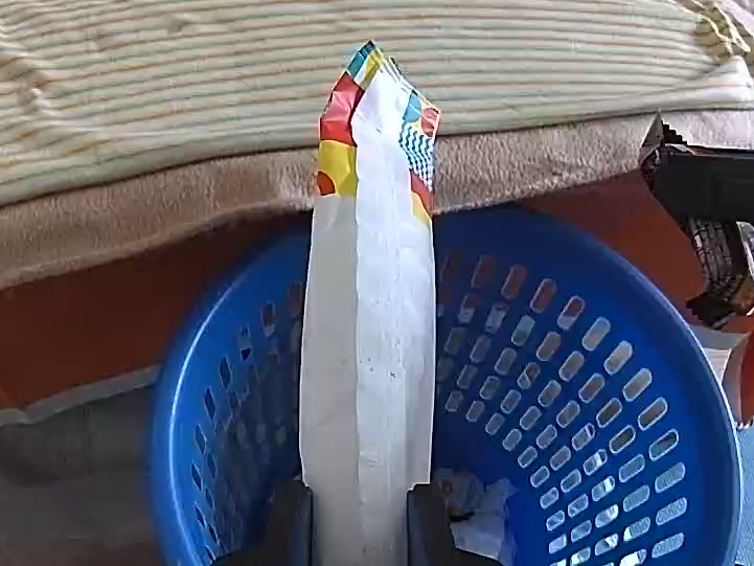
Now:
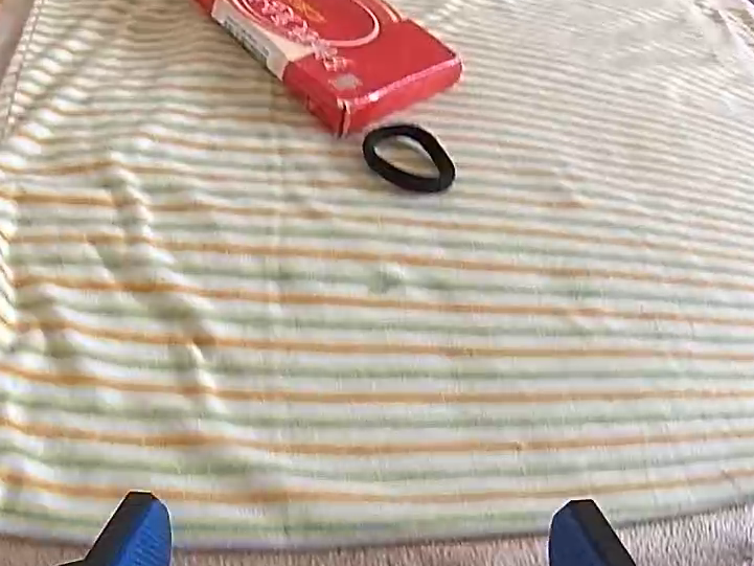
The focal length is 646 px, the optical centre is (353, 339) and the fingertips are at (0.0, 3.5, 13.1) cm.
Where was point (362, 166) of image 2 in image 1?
out of view
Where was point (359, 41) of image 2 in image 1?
out of view
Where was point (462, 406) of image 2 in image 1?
[245, 81]
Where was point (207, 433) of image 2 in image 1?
[41, 126]
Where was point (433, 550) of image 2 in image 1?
[221, 163]
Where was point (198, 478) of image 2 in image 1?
[34, 151]
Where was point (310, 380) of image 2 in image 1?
[121, 87]
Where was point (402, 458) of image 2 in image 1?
[193, 115]
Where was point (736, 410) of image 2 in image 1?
[517, 68]
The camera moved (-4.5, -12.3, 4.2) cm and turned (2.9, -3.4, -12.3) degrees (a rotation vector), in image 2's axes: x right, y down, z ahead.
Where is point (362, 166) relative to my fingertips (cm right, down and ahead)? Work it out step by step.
In image 1: out of view, so can't triangulate
Estimated depth ≈ 26.2 cm
Right of the camera ≈ 0.4 cm
Down from the camera ≈ -7.2 cm
From the fingertips = (right, down, depth) − fingertips = (0.4, -7.2, 26.2) − (0.0, 3.5, 13.1) = (0.4, -10.7, 13.1) cm
Between the fingers? no
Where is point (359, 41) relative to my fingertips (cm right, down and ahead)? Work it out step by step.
In image 1: out of view, so can't triangulate
Estimated depth ≈ 27.7 cm
Right of the camera ≈ 0.3 cm
Down from the camera ≈ -13.8 cm
From the fingertips = (right, down, depth) − fingertips = (0.3, -13.8, 27.7) − (0.0, 3.5, 13.1) = (0.3, -17.3, 14.6) cm
Between the fingers? no
